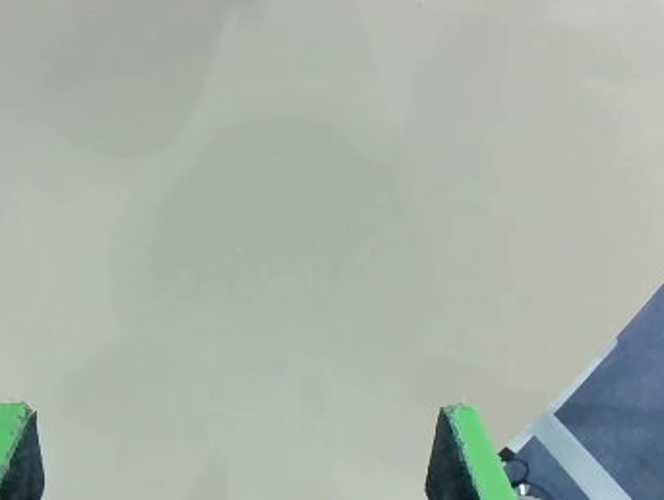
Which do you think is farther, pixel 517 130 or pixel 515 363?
pixel 515 363

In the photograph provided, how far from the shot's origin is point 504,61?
269 mm

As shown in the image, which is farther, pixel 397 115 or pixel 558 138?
pixel 558 138

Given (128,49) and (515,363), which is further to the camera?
(515,363)

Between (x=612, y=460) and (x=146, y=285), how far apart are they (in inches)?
66.32

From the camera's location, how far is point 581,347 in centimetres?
33.0

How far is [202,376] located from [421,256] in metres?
0.102

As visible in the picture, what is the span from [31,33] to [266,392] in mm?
169

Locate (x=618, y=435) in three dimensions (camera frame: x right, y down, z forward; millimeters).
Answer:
(727, 455, 1618)

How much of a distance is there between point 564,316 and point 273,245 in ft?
0.482

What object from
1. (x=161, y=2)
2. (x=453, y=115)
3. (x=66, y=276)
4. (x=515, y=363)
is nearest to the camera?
(x=161, y=2)

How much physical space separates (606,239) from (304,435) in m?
0.165

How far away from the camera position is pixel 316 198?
266mm

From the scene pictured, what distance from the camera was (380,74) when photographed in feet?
0.842

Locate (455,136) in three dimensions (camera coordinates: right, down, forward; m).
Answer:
(0.050, -0.045, 0.274)

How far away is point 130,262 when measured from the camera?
9.95 inches

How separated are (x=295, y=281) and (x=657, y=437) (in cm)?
171.3

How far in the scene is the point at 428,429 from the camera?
318mm

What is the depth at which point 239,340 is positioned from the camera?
276 mm

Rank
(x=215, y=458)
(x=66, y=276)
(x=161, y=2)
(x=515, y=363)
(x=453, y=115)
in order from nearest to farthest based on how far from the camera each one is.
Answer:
(x=161, y=2)
(x=66, y=276)
(x=453, y=115)
(x=215, y=458)
(x=515, y=363)

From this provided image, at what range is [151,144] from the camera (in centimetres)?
24.1

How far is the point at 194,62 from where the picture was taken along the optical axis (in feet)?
0.774

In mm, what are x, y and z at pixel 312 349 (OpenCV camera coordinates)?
(-8, 41, 287)
